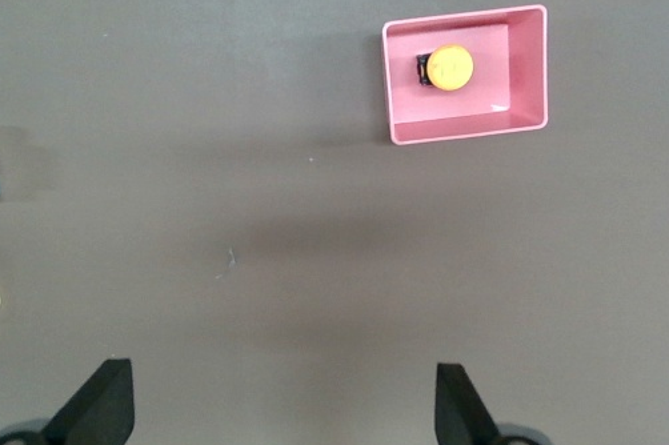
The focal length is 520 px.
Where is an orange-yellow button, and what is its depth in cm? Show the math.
Position in the image: (451, 63)
Endpoints: (427, 67), (472, 67)
Size in pixels = 472 − 427 = 45 px
Physical size ≈ 3.8 cm
Depth = focal length × physical size ÷ size in pixels = 520 × 3.8 ÷ 45 = 43.9 cm
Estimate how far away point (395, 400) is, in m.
0.61
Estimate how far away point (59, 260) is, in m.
0.56
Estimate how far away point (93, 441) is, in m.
0.12
